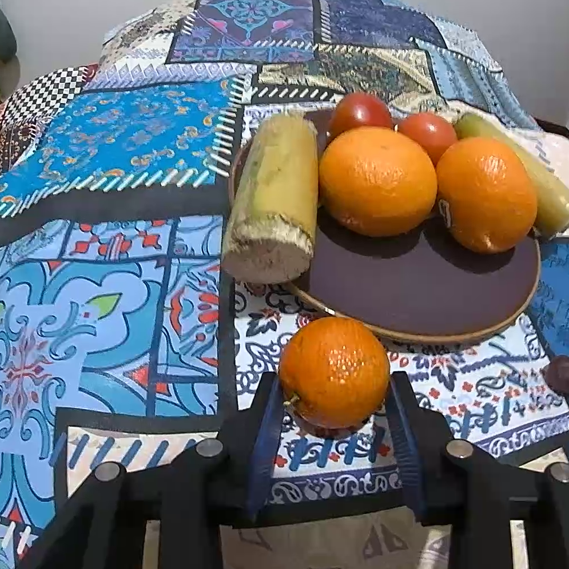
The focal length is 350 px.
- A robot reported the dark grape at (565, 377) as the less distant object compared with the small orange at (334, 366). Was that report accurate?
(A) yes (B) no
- B
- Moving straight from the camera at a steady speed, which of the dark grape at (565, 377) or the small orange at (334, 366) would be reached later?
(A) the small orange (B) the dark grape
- B
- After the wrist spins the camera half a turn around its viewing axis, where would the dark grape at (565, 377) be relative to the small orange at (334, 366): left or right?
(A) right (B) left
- B
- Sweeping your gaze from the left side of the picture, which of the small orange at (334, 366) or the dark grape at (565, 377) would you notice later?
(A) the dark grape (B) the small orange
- A
